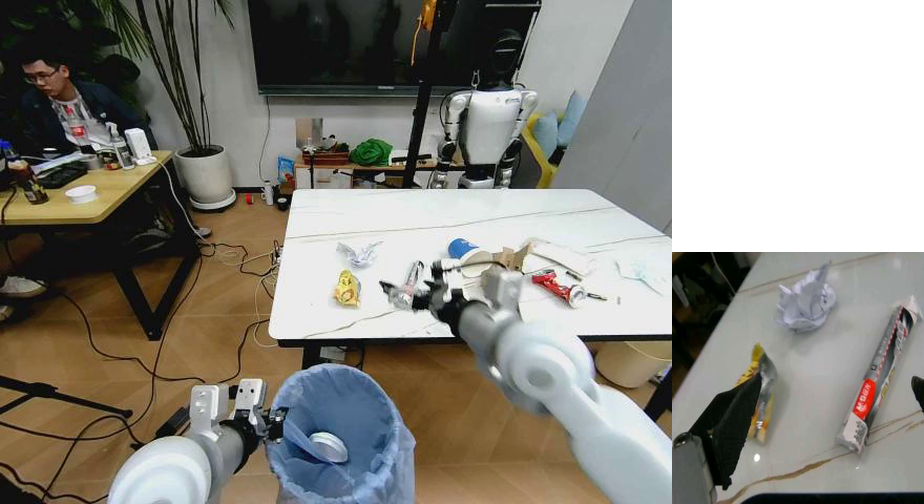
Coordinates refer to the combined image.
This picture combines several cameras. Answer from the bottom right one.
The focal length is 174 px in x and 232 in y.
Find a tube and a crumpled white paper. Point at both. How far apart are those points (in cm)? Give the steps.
Tube: at (879, 384), depth ≈ 20.8 cm
Crumpled white paper: at (806, 298), depth ≈ 29.0 cm
Offset in the image plane ≈ 14.0 cm
Depth offset = 29.0 - 20.8 = 8.2 cm
Total distance = sqrt(offset in the image plane^2 + depth offset^2) = sqrt(14.0^2 + 8.2^2) = 16.2 cm
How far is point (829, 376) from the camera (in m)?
0.263
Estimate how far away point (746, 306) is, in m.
0.434
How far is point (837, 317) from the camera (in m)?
0.331
